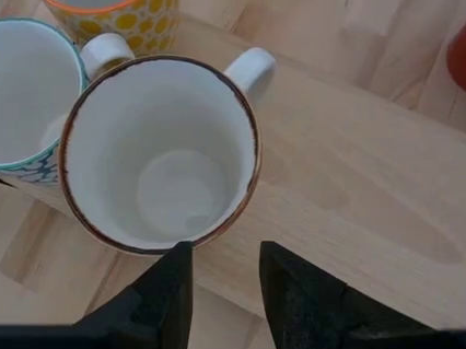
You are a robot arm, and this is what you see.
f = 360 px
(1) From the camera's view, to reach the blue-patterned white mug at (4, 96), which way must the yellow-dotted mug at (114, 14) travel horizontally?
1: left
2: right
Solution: 1
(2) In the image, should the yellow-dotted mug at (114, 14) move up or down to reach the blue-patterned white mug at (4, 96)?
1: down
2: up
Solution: 1
